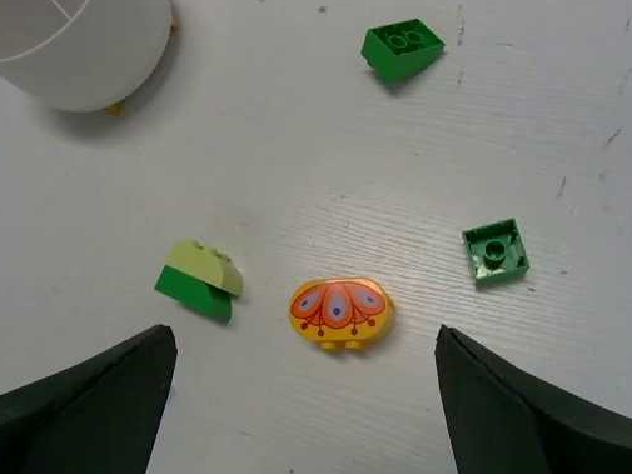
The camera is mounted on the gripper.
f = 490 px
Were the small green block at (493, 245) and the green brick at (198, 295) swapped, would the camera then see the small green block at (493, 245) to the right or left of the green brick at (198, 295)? left
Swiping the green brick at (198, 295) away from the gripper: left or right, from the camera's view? left
